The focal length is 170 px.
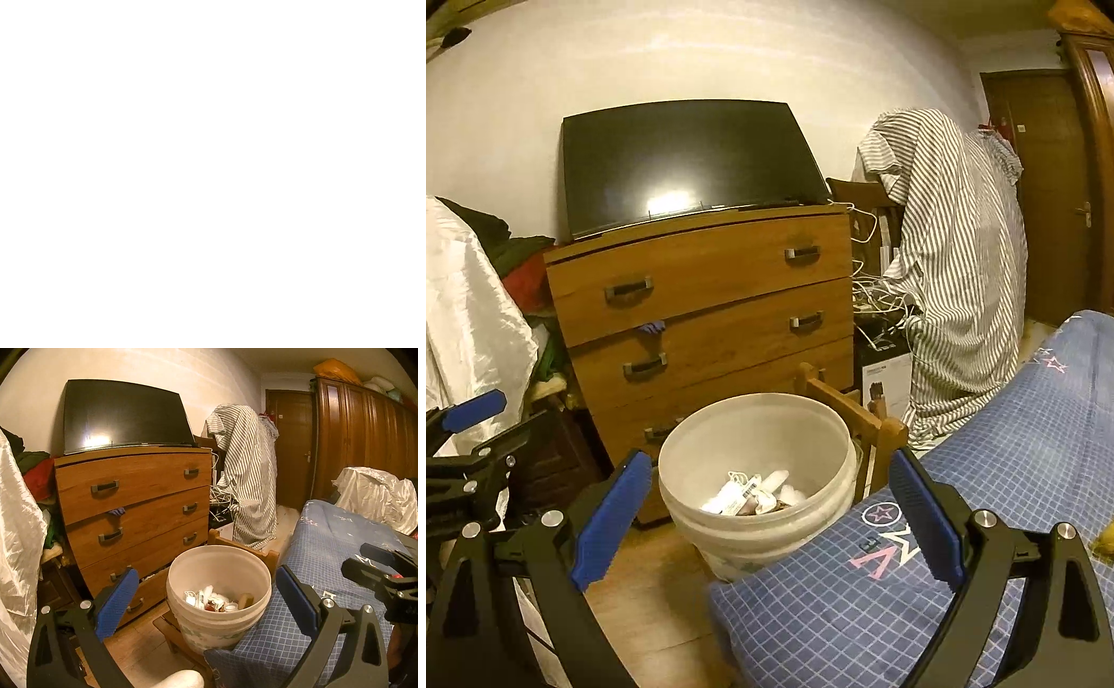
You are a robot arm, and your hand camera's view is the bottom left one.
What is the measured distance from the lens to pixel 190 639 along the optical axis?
12.26 inches

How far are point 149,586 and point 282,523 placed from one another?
1780 mm

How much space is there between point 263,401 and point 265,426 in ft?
2.502

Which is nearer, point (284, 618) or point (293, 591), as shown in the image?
point (293, 591)

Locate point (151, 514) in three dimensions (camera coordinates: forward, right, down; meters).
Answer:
(0.677, -0.242, -0.017)

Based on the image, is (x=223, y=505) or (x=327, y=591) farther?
(x=223, y=505)

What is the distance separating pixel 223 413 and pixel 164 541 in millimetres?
1301

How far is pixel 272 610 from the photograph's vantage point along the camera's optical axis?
0.298 meters

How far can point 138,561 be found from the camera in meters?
0.667

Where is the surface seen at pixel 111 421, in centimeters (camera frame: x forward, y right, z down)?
(60.5, -46.8, -46.9)

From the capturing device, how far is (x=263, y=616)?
28.7 centimetres

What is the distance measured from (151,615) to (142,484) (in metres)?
0.671

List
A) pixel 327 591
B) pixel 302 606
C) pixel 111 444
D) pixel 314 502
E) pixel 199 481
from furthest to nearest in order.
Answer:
pixel 314 502, pixel 199 481, pixel 111 444, pixel 327 591, pixel 302 606

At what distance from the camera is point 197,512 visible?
0.924 m

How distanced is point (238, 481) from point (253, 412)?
0.724m

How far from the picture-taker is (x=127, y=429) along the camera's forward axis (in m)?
0.685

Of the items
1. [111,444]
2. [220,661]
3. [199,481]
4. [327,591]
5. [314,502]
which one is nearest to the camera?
[220,661]

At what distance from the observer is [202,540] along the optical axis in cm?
103.2

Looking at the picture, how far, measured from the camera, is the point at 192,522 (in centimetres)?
90.7

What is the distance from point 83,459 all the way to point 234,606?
2.021ft

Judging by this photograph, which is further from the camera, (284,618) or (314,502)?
(314,502)

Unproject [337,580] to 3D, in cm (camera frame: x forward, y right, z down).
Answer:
(36.9, 39.4, 18.4)

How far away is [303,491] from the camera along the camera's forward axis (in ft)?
7.780
